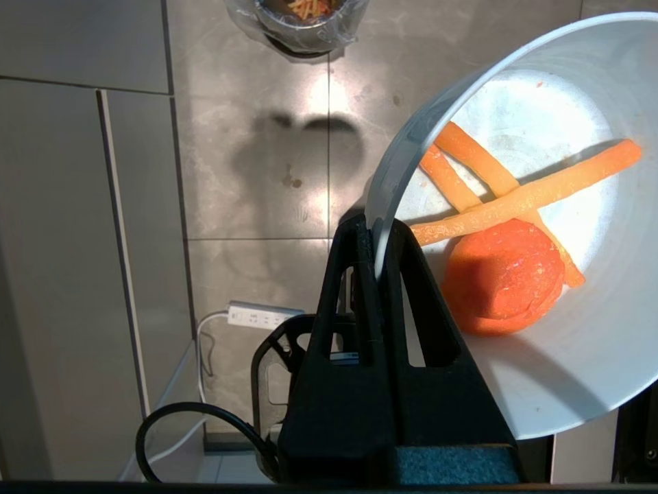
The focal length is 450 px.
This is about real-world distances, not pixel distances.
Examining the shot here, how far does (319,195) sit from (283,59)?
340 mm

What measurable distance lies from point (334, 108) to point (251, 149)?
23.1 cm

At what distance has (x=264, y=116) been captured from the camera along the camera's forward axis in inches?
43.45

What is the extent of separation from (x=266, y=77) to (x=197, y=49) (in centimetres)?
17.1

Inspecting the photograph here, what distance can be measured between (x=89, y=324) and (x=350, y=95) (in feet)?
2.545

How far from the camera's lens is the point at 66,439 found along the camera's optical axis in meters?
0.562

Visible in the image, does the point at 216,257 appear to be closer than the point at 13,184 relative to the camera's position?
No

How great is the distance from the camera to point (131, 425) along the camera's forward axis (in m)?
0.768

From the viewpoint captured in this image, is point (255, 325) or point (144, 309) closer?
point (144, 309)

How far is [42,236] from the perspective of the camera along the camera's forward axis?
1.699ft

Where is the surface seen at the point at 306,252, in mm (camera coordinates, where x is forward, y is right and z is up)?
(1209, -60, -16)

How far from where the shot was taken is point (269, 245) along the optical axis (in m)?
1.201

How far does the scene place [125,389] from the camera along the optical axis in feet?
2.461

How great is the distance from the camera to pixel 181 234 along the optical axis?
1072mm

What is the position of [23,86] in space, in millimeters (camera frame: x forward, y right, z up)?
(488, -333, 175)

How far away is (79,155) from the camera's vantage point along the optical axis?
604 millimetres

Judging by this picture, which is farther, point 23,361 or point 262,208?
point 262,208

